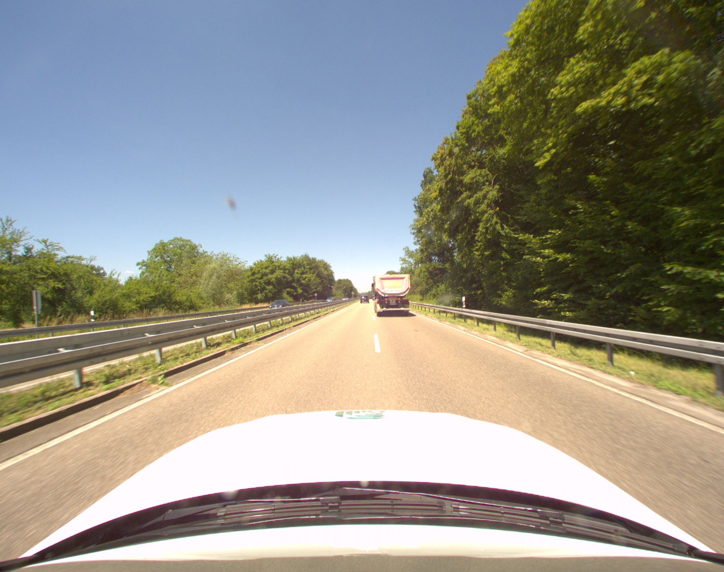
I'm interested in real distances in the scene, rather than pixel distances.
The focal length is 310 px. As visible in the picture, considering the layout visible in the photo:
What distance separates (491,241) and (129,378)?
18.1m

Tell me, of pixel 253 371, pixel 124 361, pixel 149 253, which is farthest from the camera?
pixel 149 253

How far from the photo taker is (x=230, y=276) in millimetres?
50534

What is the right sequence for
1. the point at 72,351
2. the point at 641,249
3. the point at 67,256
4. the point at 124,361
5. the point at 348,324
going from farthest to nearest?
the point at 67,256, the point at 348,324, the point at 641,249, the point at 124,361, the point at 72,351

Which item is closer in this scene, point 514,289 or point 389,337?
point 389,337

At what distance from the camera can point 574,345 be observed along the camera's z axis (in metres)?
9.59

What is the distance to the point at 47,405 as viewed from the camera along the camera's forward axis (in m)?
4.12

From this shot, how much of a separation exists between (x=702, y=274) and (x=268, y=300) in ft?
184

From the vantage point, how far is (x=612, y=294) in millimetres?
9257

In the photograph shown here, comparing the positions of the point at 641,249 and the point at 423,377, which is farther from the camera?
the point at 641,249

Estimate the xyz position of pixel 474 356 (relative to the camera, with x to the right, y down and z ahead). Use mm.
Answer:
(2799, 1738, 7691)

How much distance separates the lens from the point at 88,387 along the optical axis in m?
4.95

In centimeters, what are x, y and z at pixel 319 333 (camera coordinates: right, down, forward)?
(-182, 203, 1309)

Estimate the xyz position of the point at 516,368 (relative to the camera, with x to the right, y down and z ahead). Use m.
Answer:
(3.15, 1.66, 6.31)

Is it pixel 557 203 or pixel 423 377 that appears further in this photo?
pixel 557 203

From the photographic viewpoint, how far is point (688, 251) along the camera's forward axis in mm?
7056

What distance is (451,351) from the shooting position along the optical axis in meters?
8.33

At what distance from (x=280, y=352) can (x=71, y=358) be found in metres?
4.60

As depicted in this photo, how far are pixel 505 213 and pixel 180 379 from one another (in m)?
12.8

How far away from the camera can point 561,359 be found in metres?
7.13

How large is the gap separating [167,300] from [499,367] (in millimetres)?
32270

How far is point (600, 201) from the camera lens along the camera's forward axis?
9.35 meters

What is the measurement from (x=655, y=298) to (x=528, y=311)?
21.8ft
